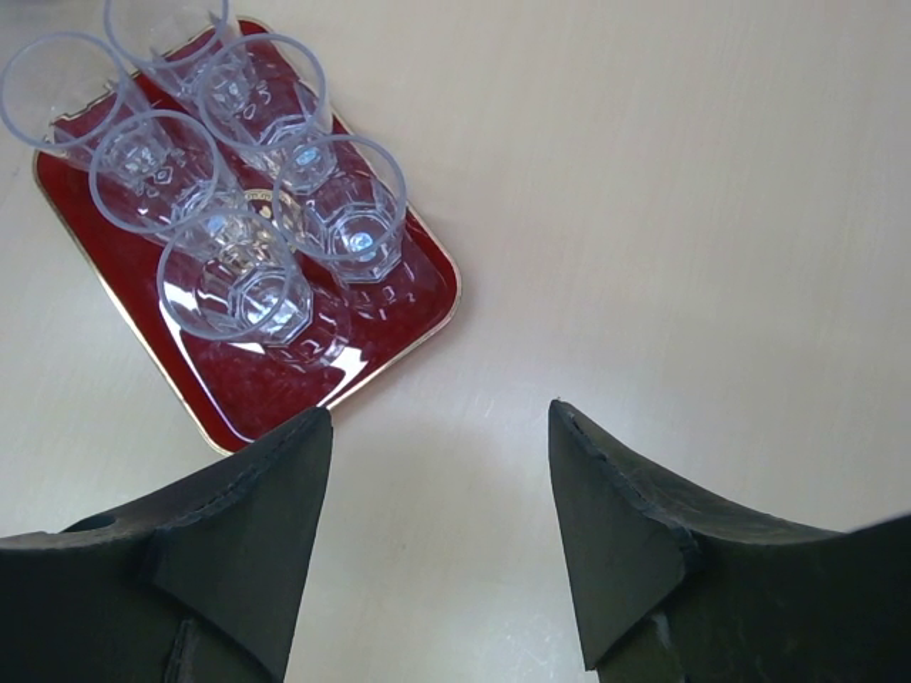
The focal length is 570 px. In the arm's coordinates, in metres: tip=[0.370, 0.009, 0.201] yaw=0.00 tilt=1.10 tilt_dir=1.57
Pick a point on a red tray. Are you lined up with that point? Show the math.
Red tray: at (238, 392)
Going straight down, the gripper lands at: (453, 449)
Gap right in the image ≈ -0.121 m
Gap up in the image ≈ 0.033 m
Image right, in the arm's axes = (cos(yaw), sin(yaw)) = (cos(0.00), sin(0.00)) = (1.000, 0.000)
Image up, in the arm's axes = (-sin(yaw), cos(yaw)) = (0.000, 1.000)
Move = gap right · image right + gap up · image up = -0.121 · (1.000, 0.000) + 0.033 · (0.000, 1.000) = (-0.121, 0.033) m
Goal = tip + move = (0.370, 0.009) + (-0.121, 0.033) = (0.249, 0.042) m
Distance to move = √((-0.121)² + 0.033²) = 0.125 m
Lined up (within 0.02 m)? 0.125 ≥ 0.02, so no
